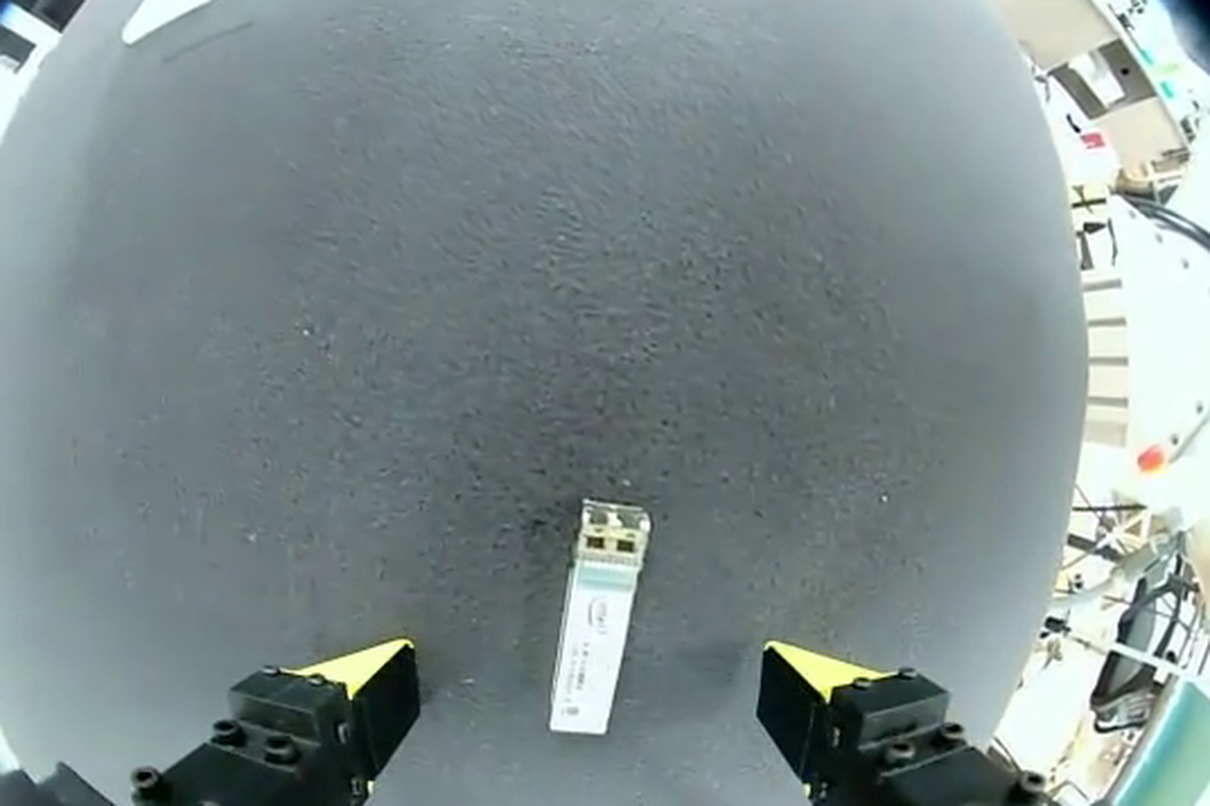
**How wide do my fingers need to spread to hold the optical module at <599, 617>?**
That'd be about 0.6 in.

